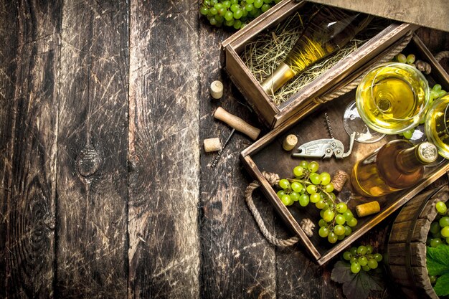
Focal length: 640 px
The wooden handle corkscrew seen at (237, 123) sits 1.3 metres from the camera.
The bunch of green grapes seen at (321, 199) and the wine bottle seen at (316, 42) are 0.3 metres apart.
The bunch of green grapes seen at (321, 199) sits 1.2 metres from the camera.
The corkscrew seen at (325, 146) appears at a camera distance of 1.2 metres.
